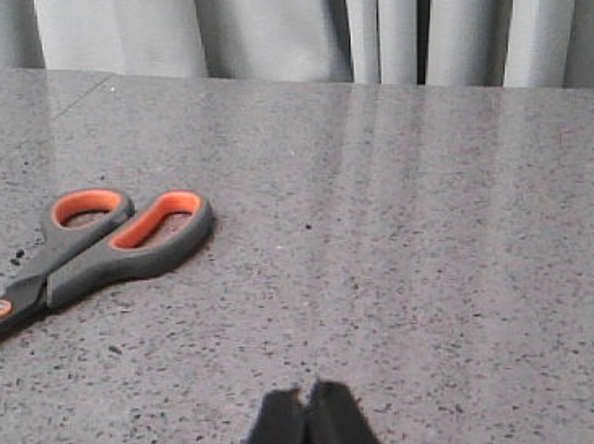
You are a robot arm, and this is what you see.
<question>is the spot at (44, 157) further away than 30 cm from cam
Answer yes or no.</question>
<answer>yes</answer>
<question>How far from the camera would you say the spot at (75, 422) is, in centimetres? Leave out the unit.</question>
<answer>24.7</answer>
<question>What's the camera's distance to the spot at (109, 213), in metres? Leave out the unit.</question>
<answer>0.358</answer>
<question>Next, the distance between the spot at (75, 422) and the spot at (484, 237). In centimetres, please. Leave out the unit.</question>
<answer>19.8</answer>
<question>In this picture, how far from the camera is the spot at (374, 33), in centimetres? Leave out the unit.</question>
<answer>61.0</answer>
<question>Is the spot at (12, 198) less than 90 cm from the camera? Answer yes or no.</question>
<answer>yes</answer>
